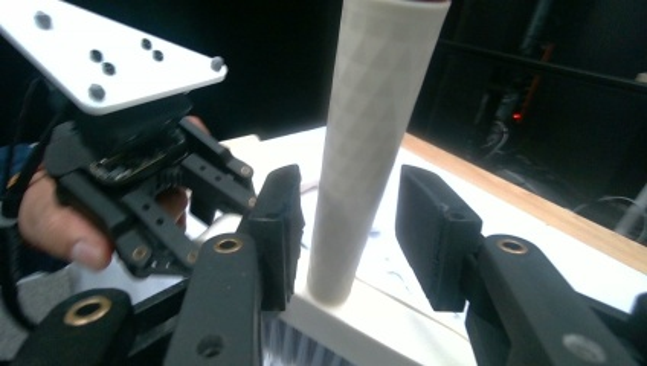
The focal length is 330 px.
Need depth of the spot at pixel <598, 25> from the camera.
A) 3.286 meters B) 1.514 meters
B
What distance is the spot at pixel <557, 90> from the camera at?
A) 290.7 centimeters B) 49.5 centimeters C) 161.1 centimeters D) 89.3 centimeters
C
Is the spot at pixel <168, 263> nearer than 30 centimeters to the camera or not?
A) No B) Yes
B
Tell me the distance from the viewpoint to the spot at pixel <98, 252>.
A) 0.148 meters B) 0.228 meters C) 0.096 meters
A
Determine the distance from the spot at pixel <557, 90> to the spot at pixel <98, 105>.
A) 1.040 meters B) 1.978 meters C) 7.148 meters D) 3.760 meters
B
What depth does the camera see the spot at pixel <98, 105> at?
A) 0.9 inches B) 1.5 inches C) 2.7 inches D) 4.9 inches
D
